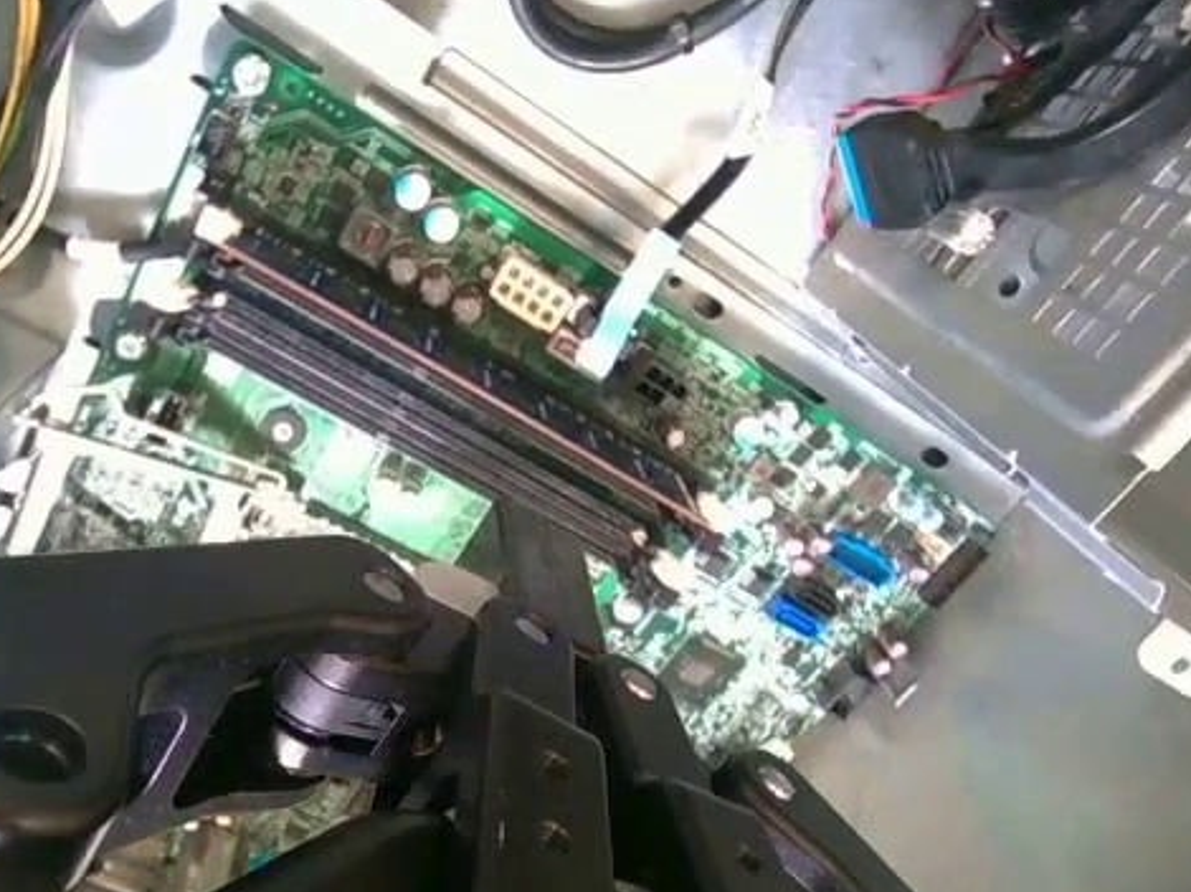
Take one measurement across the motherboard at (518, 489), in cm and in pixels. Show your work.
Physical size ≈ 24.4 cm
Edge pixels: (129, 291), (910, 690)
Size in pixels = √((910 − 129)² + (690 − 291)²) = 877 px
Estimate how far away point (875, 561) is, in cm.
29.2
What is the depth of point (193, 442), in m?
0.263
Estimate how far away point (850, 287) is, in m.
0.241
